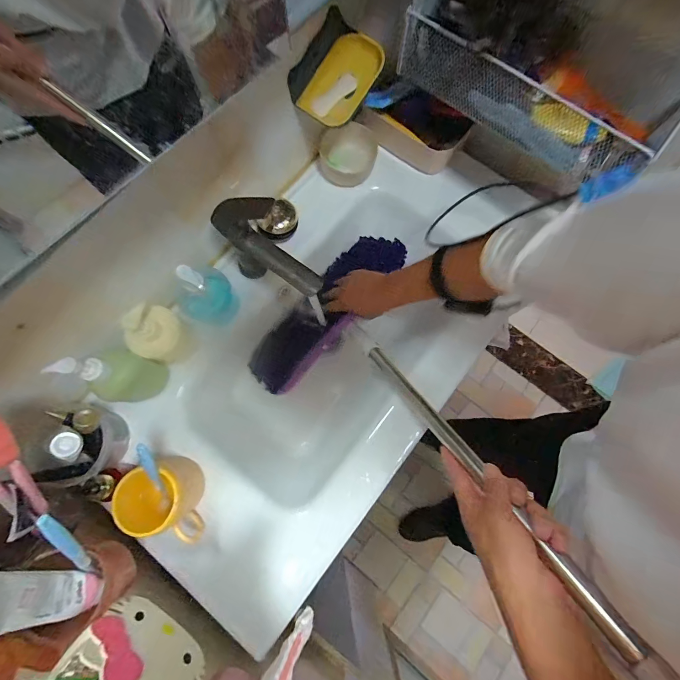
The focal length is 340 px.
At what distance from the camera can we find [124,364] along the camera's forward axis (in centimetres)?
48.1

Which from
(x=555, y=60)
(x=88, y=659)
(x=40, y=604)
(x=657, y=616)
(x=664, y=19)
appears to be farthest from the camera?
(x=555, y=60)

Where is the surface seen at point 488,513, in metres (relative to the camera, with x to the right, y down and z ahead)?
(0.145, 0.169, 0.331)

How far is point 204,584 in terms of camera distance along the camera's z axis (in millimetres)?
494

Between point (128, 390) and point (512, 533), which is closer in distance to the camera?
point (512, 533)

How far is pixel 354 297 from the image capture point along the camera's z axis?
0.626 metres

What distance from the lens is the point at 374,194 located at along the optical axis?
2.212 ft

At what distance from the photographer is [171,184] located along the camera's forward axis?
49.3 cm

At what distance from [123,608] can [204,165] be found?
57.3 cm

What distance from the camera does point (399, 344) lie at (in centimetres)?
60.6

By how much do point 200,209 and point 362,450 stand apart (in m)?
0.472

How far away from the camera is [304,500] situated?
1.800ft

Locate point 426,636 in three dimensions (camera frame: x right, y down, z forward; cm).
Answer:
(31.3, 107.6, 123.3)

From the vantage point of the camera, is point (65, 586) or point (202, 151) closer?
point (65, 586)

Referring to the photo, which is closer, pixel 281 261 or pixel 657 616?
pixel 657 616

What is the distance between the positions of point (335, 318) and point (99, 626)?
0.494 m

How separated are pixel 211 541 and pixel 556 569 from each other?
0.448 m

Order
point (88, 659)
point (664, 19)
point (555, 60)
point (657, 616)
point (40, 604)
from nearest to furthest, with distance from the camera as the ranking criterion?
point (657, 616) → point (88, 659) → point (40, 604) → point (664, 19) → point (555, 60)

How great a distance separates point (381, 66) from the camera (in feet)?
1.672

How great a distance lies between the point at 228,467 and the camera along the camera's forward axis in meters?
0.556

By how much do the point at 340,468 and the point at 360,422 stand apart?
84mm

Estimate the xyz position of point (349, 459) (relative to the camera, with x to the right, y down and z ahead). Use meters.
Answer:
(0.017, 0.204, 0.579)

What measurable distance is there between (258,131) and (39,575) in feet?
2.079
